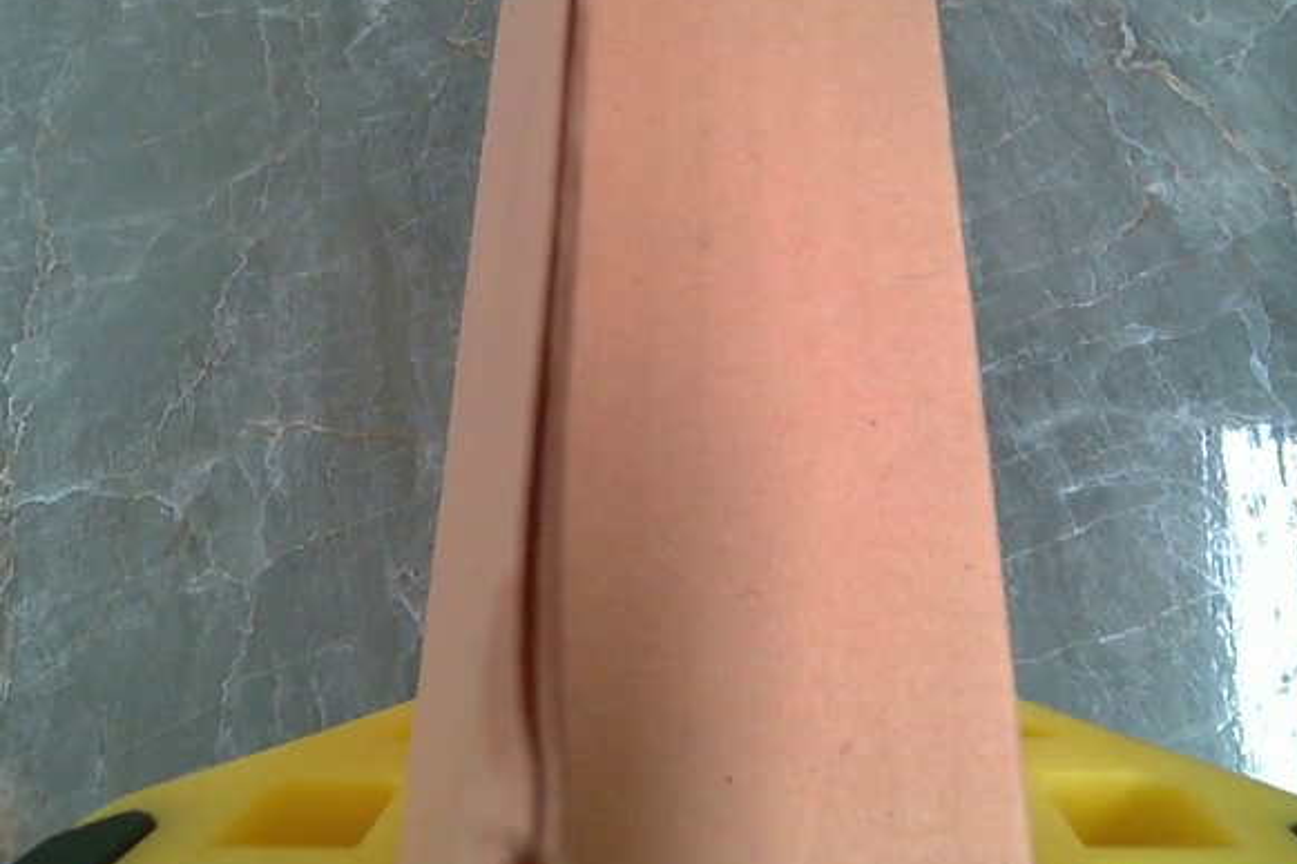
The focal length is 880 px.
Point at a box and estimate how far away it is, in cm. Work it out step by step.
Location: (737, 420)
Opposite edges: (454, 397), (981, 397)
Span in pixels = 981 − 454 = 527 px
Physical span ≈ 4.0 cm
Distance = focal length × physical span ÷ span in pixels = 880 × 4.0 ÷ 527 = 6.7 cm
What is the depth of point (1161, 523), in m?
0.158
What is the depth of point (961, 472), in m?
0.063
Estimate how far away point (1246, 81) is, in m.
0.191
